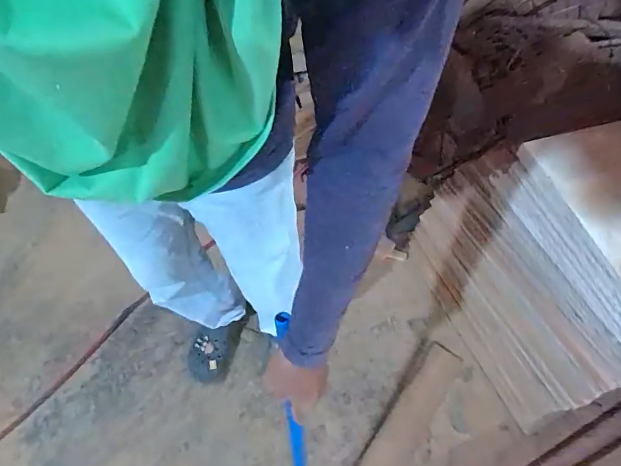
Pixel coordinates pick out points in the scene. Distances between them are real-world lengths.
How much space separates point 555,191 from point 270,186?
0.598 m

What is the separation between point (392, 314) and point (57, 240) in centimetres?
106.7

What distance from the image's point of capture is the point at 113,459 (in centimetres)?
109.2

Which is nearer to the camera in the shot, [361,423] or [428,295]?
[361,423]

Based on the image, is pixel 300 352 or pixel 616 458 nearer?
pixel 300 352

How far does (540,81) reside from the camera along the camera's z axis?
1.606 metres

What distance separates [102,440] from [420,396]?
885 millimetres

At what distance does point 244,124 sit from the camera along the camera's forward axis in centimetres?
27.1

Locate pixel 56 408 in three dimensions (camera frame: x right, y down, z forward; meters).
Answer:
(-0.689, 0.476, 1.120)

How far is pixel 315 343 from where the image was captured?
441 mm

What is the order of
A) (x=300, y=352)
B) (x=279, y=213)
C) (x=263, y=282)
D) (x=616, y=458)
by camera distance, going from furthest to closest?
1. (x=616, y=458)
2. (x=263, y=282)
3. (x=279, y=213)
4. (x=300, y=352)

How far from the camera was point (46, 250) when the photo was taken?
50.40 inches

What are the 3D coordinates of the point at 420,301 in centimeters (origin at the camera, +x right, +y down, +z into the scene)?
(34.5, 21.6, 133.4)

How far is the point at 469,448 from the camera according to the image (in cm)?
115.4

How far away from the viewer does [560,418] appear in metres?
1.168

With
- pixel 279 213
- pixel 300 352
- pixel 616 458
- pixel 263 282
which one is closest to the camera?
pixel 300 352

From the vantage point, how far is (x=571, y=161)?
850 mm

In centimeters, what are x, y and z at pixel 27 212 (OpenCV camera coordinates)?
(-89.5, -6.3, 130.7)

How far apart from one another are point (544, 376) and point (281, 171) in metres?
0.918

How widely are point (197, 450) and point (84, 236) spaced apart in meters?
0.727

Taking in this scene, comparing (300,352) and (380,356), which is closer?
(300,352)

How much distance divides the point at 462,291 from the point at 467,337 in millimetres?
148

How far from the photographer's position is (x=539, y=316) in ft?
3.431
